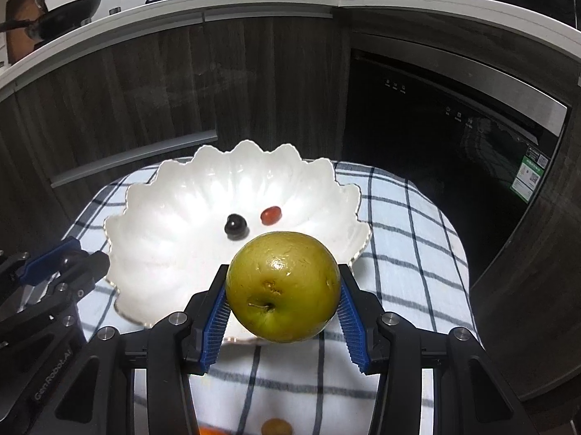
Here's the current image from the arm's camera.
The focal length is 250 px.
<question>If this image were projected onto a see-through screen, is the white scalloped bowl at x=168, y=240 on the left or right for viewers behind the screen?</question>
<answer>right</answer>
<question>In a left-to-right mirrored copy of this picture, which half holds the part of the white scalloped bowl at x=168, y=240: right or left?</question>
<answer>right</answer>
